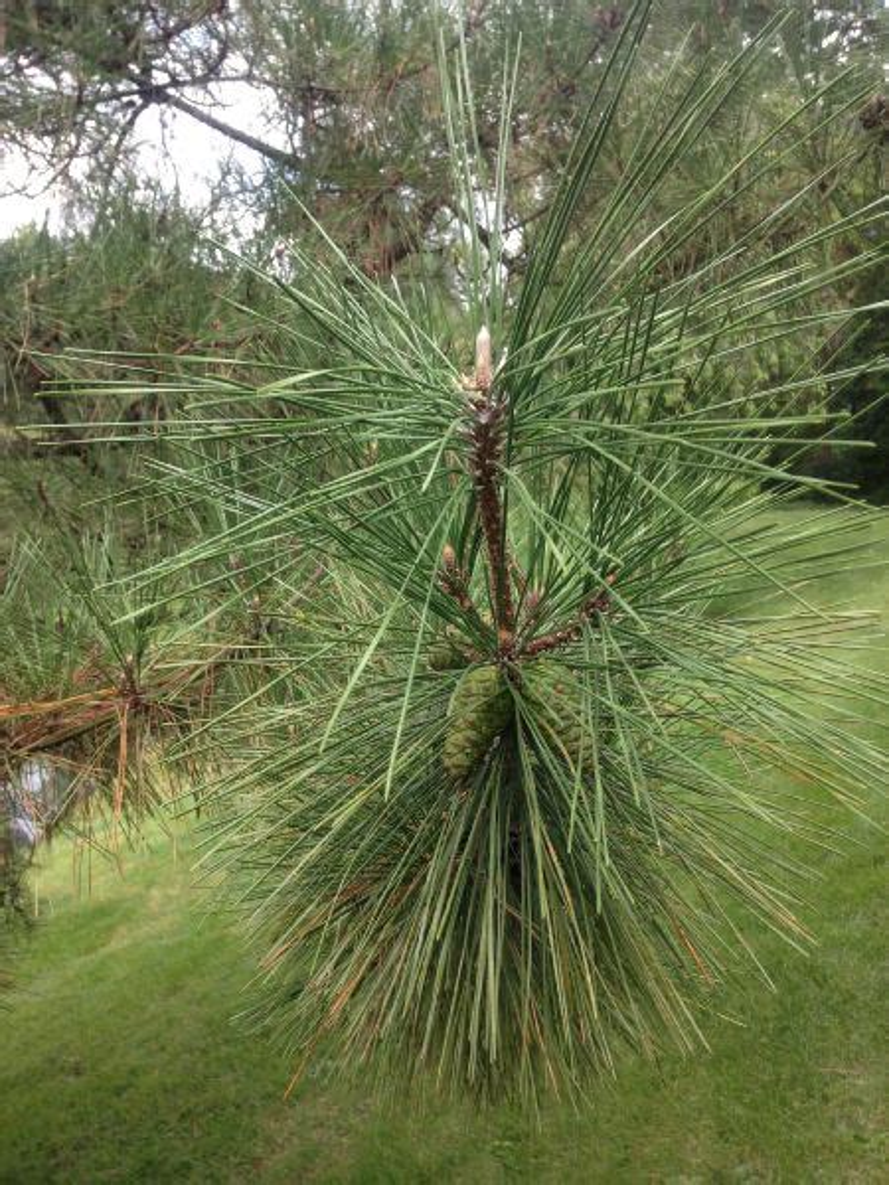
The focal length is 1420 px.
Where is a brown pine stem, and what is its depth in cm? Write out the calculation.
Location: (490, 486)
Opposite edges: (483, 328), (506, 652)
Size in the image = √((506 − 483)² + (652 − 328)²) = 325 px
True size ≈ 12.9 cm
Distance = focal length × true size / size in the image = 1420 × 12.9 / 325 = 56.4 cm
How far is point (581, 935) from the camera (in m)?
0.660
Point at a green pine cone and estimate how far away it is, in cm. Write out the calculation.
Location: (475, 719)
Opposite edges: (455, 777), (494, 666)
Size in the image = √((494 − 455)² + (777 − 666)²) = 118 px
True size ≈ 5.1 cm
Distance = focal length × true size / size in the image = 1420 × 5.1 / 118 = 61.4 cm
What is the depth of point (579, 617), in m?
0.624
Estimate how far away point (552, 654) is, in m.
0.627
